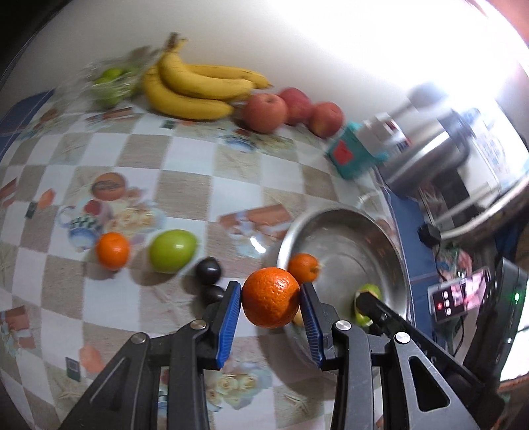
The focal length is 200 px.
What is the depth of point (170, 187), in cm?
21.6
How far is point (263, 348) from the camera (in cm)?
18.9
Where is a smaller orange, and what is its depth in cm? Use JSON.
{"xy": [304, 266], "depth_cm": 21.3}
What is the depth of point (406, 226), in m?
0.397
